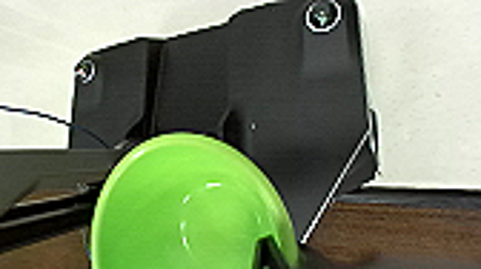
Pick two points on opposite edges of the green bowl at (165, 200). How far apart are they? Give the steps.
True span ~ 10.7 cm
Endpoints: (98, 200), (282, 200)
Span in the image = 282 - 98 = 184 px
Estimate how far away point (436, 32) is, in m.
0.589
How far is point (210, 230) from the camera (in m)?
0.170
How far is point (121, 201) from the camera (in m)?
0.157
